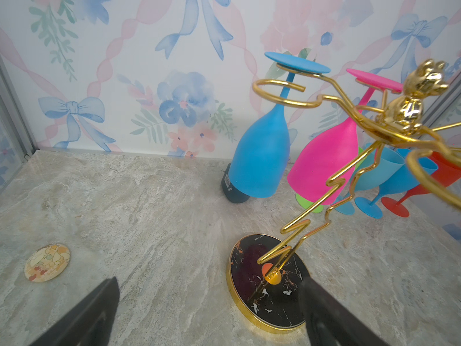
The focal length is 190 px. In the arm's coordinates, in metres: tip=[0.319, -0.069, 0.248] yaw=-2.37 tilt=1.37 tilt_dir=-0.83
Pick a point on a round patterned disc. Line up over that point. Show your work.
Round patterned disc: at (46, 261)
Going straight down, the gripper lands: below the image
Error right in the image ≈ -0.215 m
Error up in the image ≈ 0.121 m
Image right, in the arm's axes = (cos(yaw), sin(yaw)) = (cos(-2.37), sin(-2.37)) = (-0.717, -0.697)
Image up, in the arm's axes = (-sin(yaw), cos(yaw)) = (0.697, -0.717)
Move = error right * image right + error up * image up = -0.215 * (-0.717, -0.697) + 0.121 * (0.697, -0.717) = (0.238, 0.063) m
Goal = tip + move = (0.319, -0.069) + (0.238, 0.063) = (0.557, -0.006) m
Length of the move = sqrt(0.238^2 + 0.063^2) = 0.246 m
Lined up already (within 0.02 m)? 0.246 >= 0.02, so no
